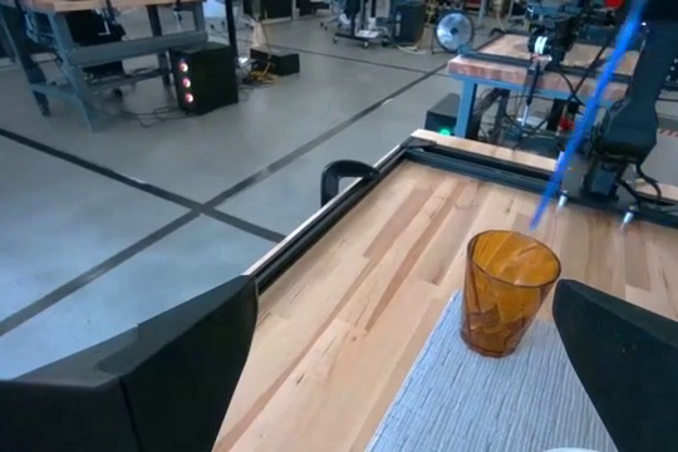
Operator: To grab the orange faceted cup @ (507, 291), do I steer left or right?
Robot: Right.
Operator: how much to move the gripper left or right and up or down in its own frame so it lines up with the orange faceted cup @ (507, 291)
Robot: Right by 11.1 centimetres and down by 12.8 centimetres.
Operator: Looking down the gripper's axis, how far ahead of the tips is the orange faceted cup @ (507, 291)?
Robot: About 24.0 centimetres.
